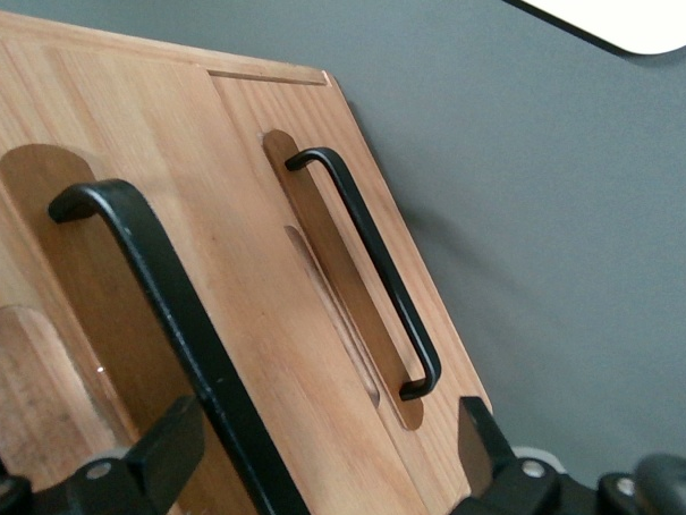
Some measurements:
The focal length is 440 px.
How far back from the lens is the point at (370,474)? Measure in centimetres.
22.7
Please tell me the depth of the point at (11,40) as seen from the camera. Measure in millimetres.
162
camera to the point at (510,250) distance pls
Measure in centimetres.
34.6
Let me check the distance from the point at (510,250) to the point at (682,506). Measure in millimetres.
279
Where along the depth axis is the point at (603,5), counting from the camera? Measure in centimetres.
27.0
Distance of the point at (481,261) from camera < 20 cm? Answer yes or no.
no
